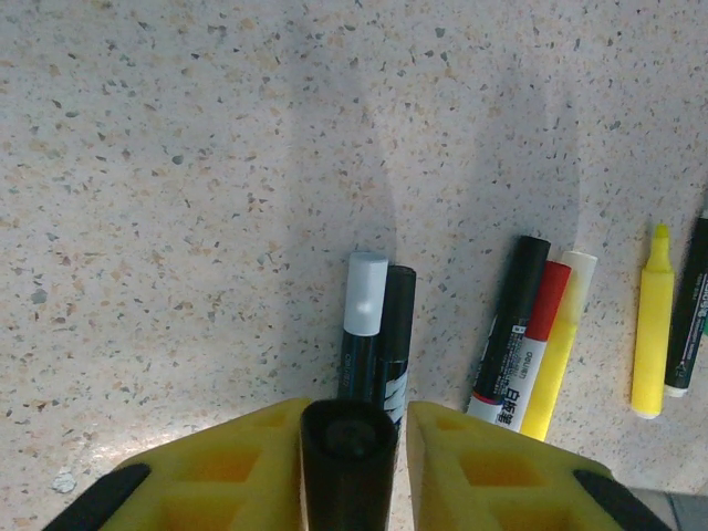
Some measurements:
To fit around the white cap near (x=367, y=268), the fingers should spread 1.4 cm.
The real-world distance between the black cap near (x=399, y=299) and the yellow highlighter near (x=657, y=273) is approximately 16.4 cm.
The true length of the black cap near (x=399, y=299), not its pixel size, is 3.9 cm.
